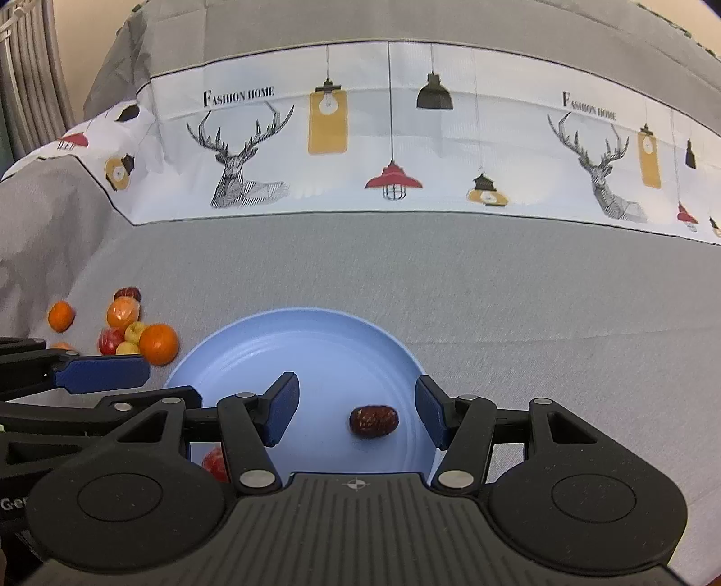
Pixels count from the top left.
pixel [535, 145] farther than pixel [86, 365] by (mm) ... 325
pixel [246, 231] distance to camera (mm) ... 410
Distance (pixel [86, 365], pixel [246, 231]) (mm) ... 309
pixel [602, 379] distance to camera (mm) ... 233
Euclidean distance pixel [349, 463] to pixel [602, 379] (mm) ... 225
